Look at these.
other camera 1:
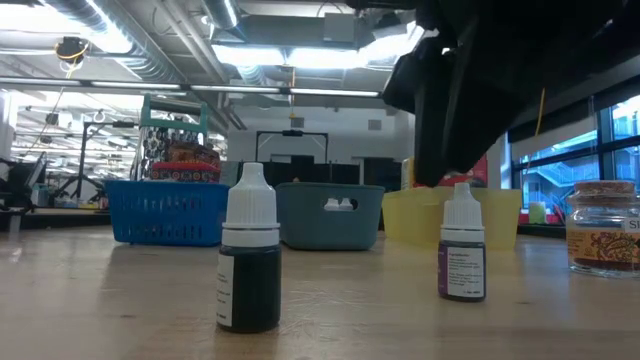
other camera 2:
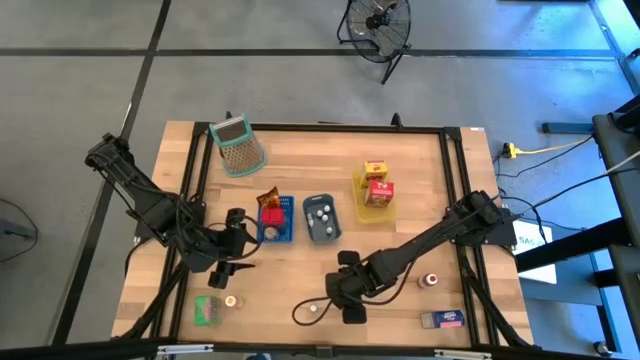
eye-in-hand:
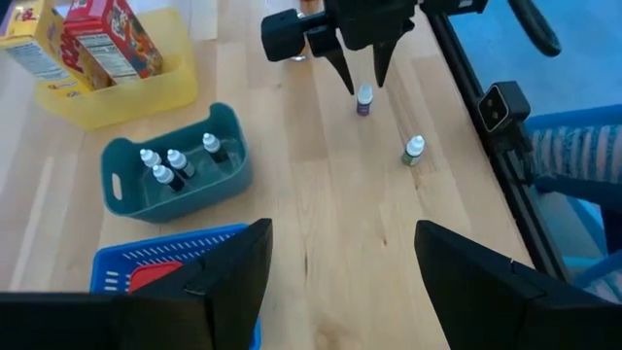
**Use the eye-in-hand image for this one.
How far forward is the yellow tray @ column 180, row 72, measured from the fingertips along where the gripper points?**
31.3 centimeters

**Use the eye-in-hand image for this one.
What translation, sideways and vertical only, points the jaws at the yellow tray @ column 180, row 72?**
left: 17.7 centimeters, up: 4.6 centimeters

